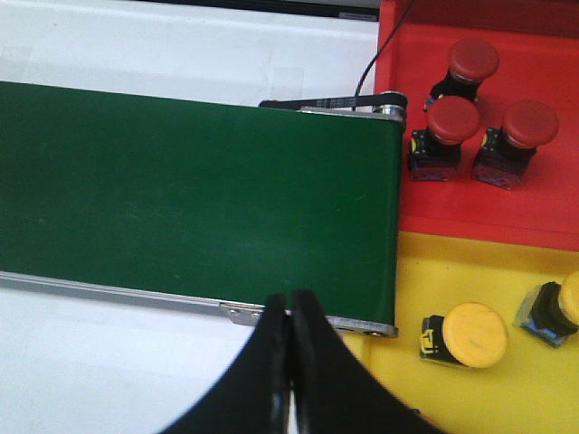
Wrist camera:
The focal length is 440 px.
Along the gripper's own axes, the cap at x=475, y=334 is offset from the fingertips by 107 millimetres right, 93 millimetres down and 124 millimetres forward.
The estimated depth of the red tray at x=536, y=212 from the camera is 371 millimetres.
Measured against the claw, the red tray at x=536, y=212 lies right.
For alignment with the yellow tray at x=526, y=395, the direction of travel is right.
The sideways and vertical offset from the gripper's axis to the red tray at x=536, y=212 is 201 millimetres right and 64 millimetres down.
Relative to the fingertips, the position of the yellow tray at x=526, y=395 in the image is lower.
